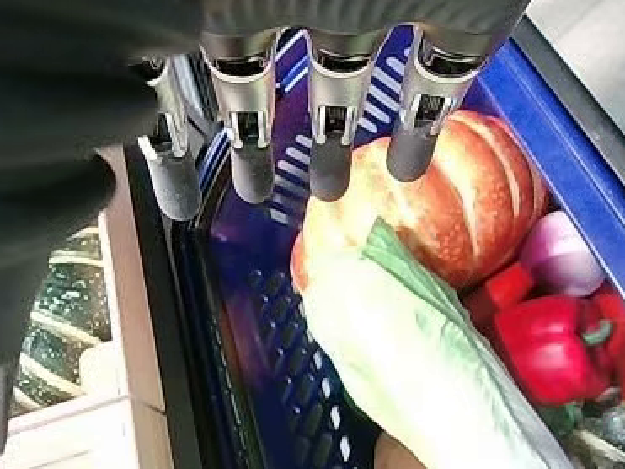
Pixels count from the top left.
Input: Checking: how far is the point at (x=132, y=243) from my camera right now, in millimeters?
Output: 441
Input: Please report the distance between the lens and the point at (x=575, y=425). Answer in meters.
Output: 0.43
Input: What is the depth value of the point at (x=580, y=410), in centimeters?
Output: 44
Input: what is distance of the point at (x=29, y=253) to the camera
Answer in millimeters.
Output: 65
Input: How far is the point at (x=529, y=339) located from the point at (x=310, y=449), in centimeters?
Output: 21
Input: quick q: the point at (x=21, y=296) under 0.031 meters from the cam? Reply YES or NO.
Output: NO
